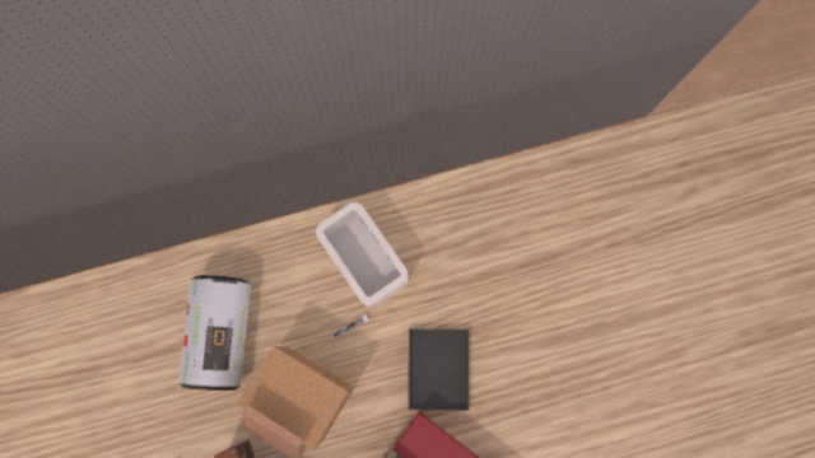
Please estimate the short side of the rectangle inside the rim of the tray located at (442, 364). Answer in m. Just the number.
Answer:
0.065
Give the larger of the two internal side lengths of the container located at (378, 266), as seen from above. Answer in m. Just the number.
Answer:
0.092
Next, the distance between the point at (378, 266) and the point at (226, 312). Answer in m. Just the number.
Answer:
0.180
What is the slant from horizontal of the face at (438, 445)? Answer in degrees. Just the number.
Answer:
0
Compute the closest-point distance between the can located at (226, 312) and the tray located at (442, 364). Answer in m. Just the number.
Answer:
0.182
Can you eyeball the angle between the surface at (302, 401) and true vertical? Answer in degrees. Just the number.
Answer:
90
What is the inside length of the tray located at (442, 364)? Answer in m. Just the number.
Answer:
0.087
